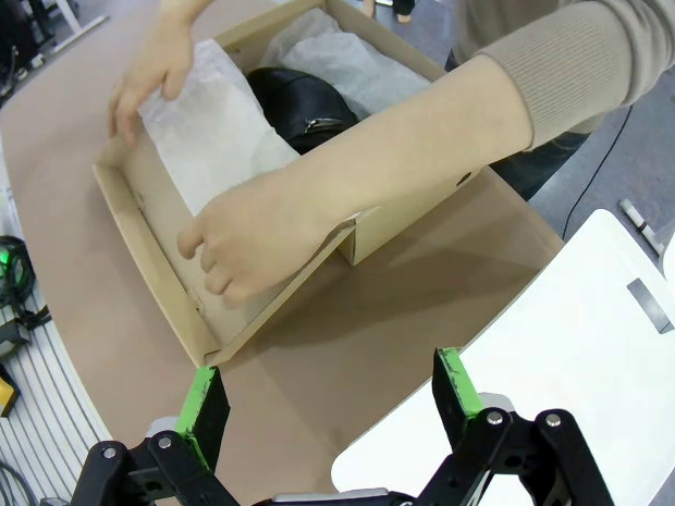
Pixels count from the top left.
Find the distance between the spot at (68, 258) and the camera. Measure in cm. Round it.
46
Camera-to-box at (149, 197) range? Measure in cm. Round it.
49
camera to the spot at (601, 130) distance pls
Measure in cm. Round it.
165
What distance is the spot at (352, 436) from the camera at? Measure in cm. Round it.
38
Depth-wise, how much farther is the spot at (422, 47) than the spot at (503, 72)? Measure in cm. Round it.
165
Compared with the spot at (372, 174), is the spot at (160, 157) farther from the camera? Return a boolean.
True
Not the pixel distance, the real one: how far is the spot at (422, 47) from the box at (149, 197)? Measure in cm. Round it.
188
